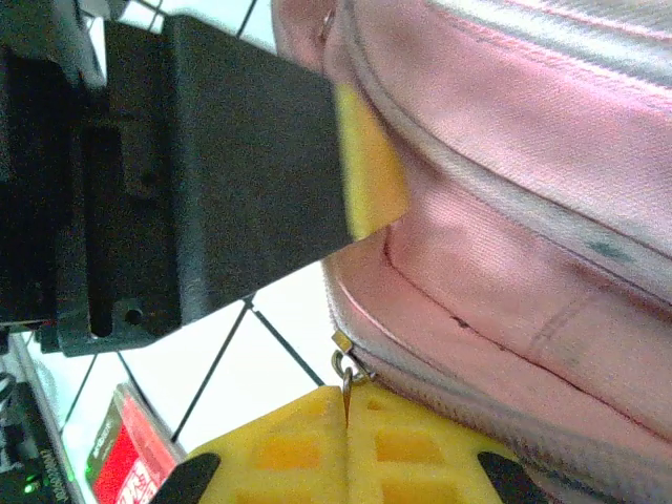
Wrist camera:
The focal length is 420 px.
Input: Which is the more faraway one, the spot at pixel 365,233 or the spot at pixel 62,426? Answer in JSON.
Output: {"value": "spot at pixel 62,426"}
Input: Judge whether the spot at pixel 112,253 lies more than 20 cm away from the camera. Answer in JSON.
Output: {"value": false}
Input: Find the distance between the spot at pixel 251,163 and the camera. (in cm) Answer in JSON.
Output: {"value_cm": 7.8}
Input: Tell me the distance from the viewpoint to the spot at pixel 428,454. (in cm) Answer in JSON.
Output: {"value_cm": 6.9}
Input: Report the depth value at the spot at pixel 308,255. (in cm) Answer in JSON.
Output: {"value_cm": 8.3}
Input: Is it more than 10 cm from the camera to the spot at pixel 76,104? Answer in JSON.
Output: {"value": false}
